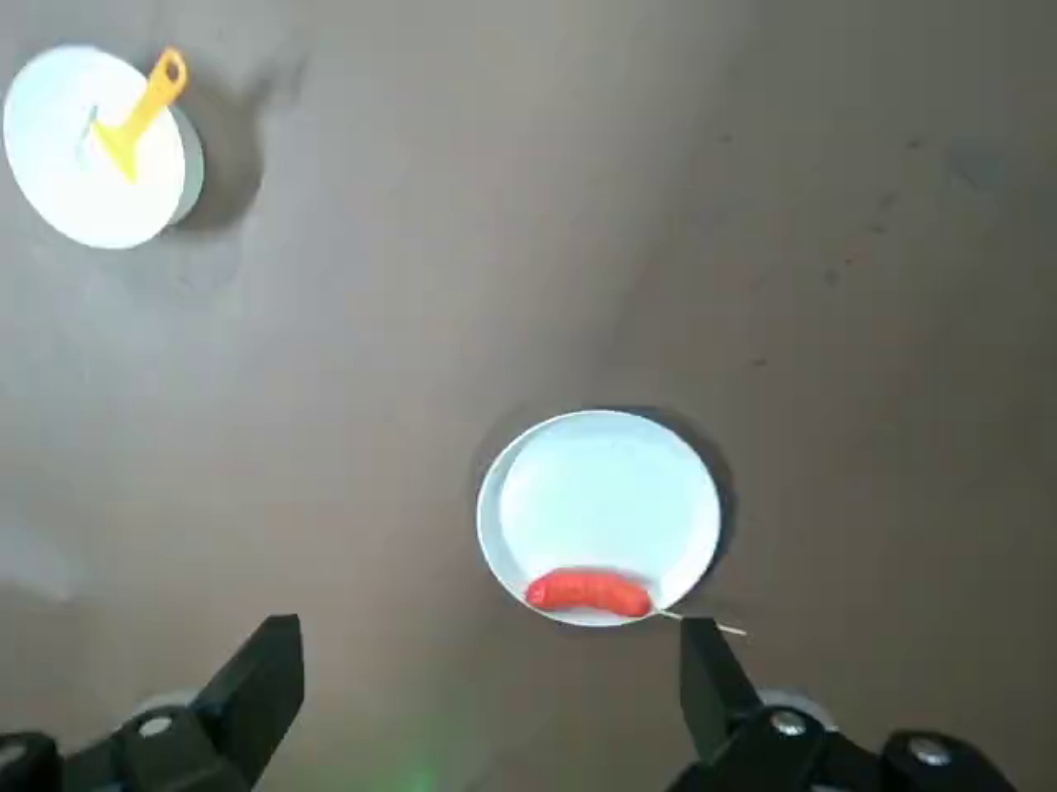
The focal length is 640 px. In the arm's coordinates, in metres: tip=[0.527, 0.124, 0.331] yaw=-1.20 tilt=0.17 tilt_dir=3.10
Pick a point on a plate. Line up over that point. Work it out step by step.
Plate: pixel (601, 494)
Spot straight below the gripper: (551, 352)
Gap right in the image ≈ 0.039 m
Gap up in the image ≈ -0.112 m
Image right, in the arm's axes = (cos(yaw), sin(yaw)) = (cos(-1.20), sin(-1.20)) = (0.362, -0.932)
Image up, in the arm's axes = (-sin(yaw), cos(yaw)) = (0.932, 0.362)
Move = gap right * image right + gap up * image up = 0.039 * (0.362, -0.932) + (-0.112) * (0.932, 0.362) = (-0.090, -0.077) m
Target = tip + move = (0.527, 0.124) + (-0.090, -0.077) = (0.437, 0.047) m
Distance to move = sqrt((-0.090)^2 + (-0.077)^2) = 0.118 m
Already lined up (within 0.02 m)? 0.118 >= 0.02, so no
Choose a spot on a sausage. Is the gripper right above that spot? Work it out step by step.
Sausage: pixel (588, 593)
Spot straight below the gripper: (551, 352)
Gap right in the image ≈ 0.030 m
Gap up in the image ≈ -0.185 m
Image right, in the arm's axes = (cos(yaw), sin(yaw)) = (cos(-1.20), sin(-1.20)) = (0.362, -0.932)
Image up, in the arm's axes = (-sin(yaw), cos(yaw)) = (0.932, 0.362)
Move = gap right * image right + gap up * image up = 0.030 * (0.362, -0.932) + (-0.185) * (0.932, 0.362) = (-0.162, -0.095) m
Target = tip + move = (0.527, 0.124) + (-0.162, -0.095) = (0.365, 0.029) m
Distance to move = sqrt((-0.162)^2 + (-0.095)^2) = 0.188 m
Lined up (within 0.02 m)? 0.188 >= 0.02, so no
